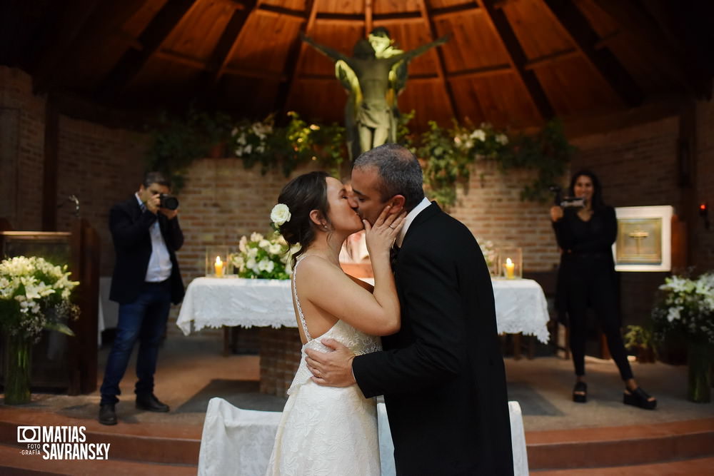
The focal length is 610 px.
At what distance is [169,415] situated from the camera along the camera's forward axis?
411 cm

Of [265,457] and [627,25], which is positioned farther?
[627,25]

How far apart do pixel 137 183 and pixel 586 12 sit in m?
6.12

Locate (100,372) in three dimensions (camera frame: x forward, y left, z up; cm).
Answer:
(553, 232, -121)

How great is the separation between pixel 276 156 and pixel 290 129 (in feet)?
1.30

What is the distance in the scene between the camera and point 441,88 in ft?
30.1

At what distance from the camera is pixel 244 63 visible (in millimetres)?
8648

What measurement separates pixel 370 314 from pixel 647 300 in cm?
682

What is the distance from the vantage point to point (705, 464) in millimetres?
3588

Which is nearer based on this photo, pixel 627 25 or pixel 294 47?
pixel 627 25

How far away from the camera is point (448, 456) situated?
62.6 inches

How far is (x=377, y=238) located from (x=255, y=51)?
24.6 ft

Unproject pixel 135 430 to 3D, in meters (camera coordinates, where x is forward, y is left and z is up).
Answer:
(3.72, 1.35, -1.17)

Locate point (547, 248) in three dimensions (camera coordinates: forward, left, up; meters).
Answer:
(7.65, -2.39, -0.13)

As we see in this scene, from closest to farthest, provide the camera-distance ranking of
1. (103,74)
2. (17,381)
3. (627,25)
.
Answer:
(17,381) < (627,25) < (103,74)

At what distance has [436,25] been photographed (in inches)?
331

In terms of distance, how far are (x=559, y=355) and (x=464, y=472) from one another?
549cm

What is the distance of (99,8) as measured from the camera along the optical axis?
21.1 ft

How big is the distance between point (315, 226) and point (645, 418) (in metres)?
3.28

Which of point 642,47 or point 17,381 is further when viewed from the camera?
point 642,47

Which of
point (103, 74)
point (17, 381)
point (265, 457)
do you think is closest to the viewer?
point (265, 457)

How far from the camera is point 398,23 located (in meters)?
8.48

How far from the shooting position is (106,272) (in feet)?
25.7
